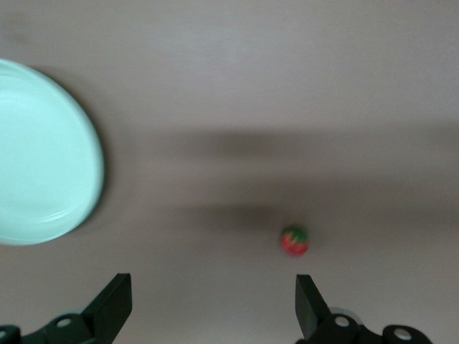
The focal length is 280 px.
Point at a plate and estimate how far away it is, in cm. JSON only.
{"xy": [51, 159], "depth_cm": 30.4}
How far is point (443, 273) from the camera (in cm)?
33.7
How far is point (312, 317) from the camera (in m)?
0.117
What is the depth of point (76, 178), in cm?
30.8
